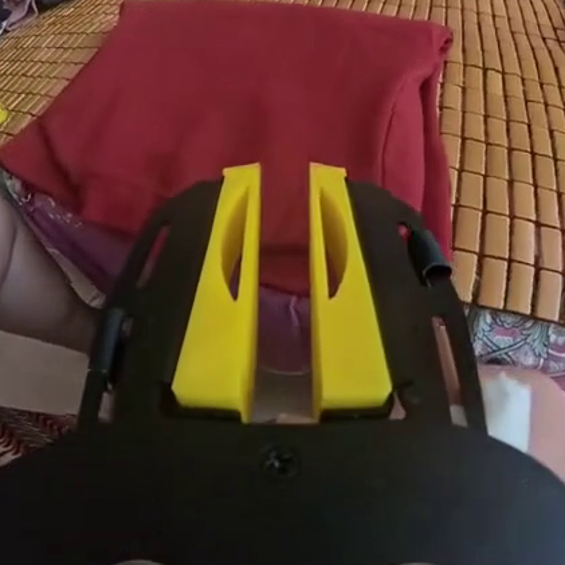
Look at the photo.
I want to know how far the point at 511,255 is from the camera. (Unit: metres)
I'd say 0.259 m.

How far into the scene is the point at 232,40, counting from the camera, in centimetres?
Its depth is about 33.0 cm.

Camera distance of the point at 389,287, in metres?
About 0.080 m.

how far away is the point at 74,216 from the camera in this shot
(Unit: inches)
The point at 74,216 sits about 13.6 in away.

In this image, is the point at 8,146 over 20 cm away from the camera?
yes

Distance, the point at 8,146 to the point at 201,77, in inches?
Around 10.5 in.

